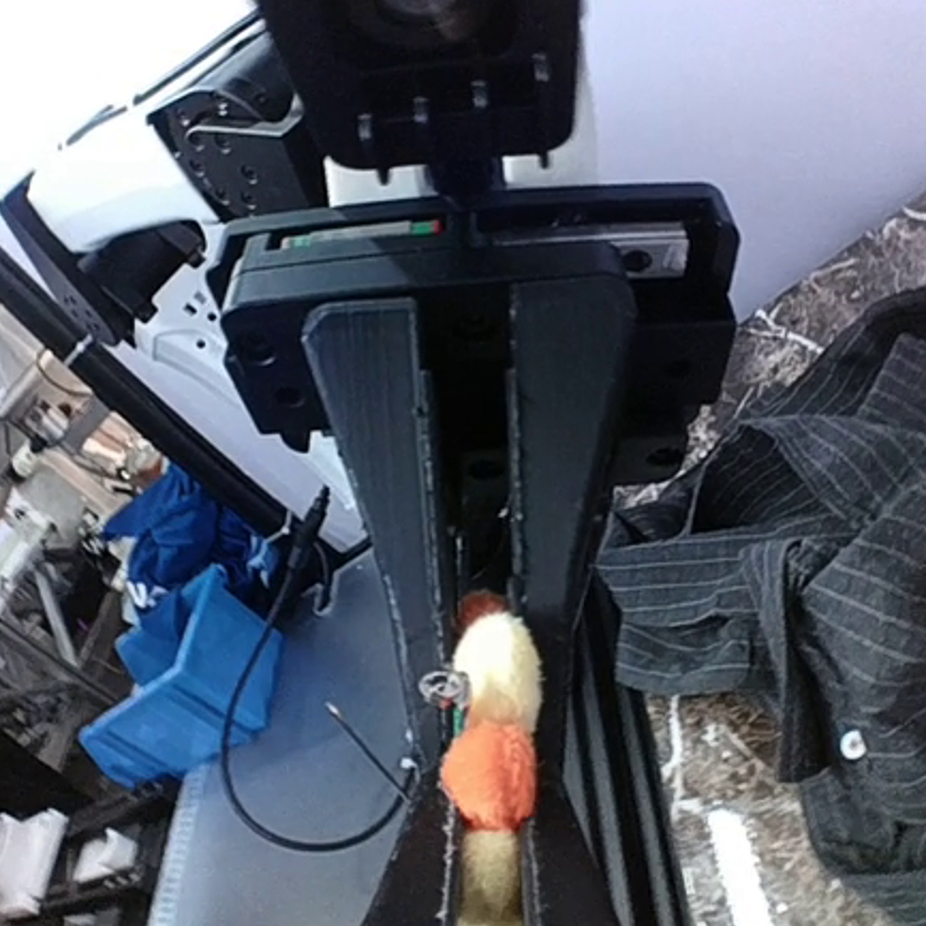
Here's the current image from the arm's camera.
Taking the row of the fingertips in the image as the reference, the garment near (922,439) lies above it.
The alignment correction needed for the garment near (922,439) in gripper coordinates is 20.0 cm right and 4.9 cm down.
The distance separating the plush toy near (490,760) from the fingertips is 1.8 cm.
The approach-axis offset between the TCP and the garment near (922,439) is 20.9 cm.
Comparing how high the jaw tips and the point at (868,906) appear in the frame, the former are higher.
